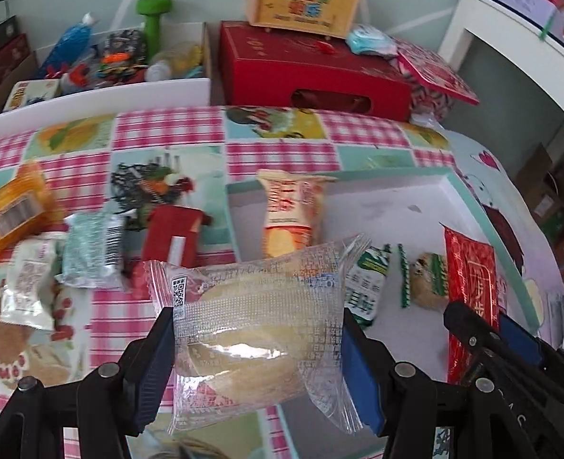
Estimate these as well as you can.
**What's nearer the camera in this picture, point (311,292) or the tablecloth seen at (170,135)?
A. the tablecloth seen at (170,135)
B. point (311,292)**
B. point (311,292)

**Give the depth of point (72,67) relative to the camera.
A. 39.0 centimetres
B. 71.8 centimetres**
A. 39.0 centimetres

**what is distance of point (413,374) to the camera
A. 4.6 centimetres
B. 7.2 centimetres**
B. 7.2 centimetres

